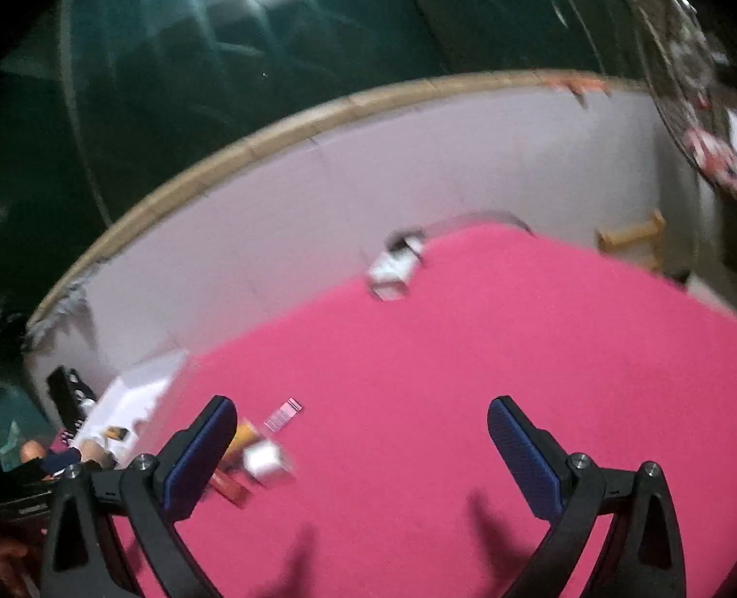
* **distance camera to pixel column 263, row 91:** 53.1 centimeters
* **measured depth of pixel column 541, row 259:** 34.0 centimeters
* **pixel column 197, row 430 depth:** 7.8 centimeters
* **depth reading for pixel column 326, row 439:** 23.6 centimeters
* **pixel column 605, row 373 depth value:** 17.1 centimeters
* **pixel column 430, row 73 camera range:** 56.0 centimeters
